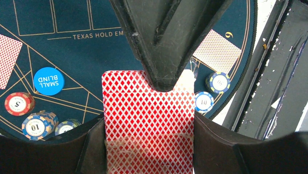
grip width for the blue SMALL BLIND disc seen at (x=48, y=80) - 5.2 centimetres.
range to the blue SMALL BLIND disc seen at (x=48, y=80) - 27.3 centimetres.
